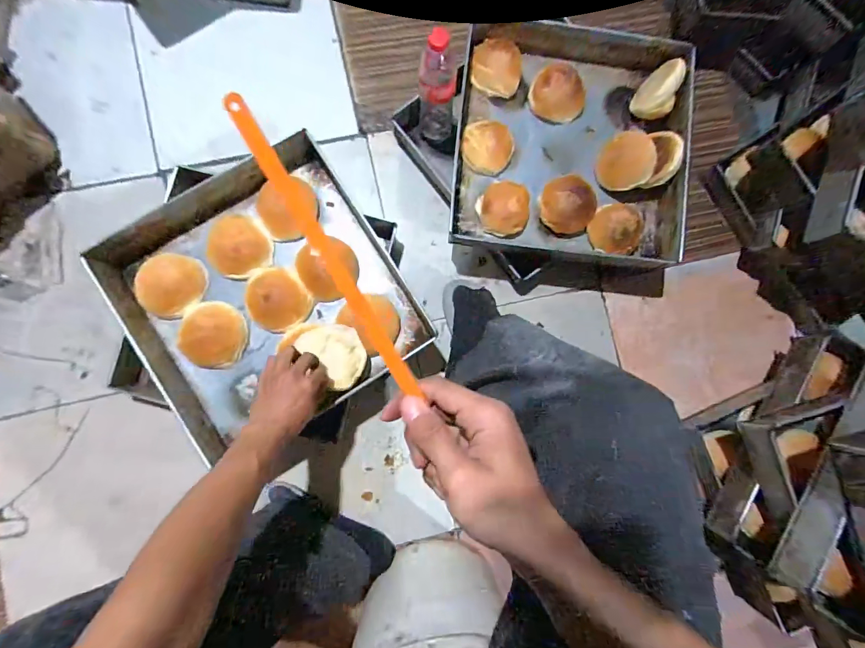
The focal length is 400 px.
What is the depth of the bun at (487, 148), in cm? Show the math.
Edge pixels: (487, 120), (487, 176)
Actual size ≈ 10.4 cm
Size in pixels = 176 − 120 = 56 px
Depth = focal length × actual size / size in pixels = 400 × 10.4 / 56 = 74.3 cm
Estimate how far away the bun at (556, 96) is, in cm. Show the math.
Edge pixels: (556, 61), (556, 123)
Actual size ≈ 11.7 cm
Size in pixels = 123 − 61 = 62 px
Depth = focal length × actual size / size in pixels = 400 × 11.7 / 62 = 75.5 cm
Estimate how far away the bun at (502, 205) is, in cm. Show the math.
Edge pixels: (503, 180), (502, 237)
Actual size ≈ 10.5 cm
Size in pixels = √((503 − 502)² + (237 − 180)²) = 57 px
Depth = focal length × actual size / size in pixels = 400 × 10.5 / 57 = 73.7 cm
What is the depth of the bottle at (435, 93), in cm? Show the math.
Edge pixels: (437, 26), (437, 145)
Actual size ≈ 20.9 cm
Size in pixels = 145 − 26 = 119 px
Depth = focal length × actual size / size in pixels = 400 × 20.9 / 119 = 70.3 cm
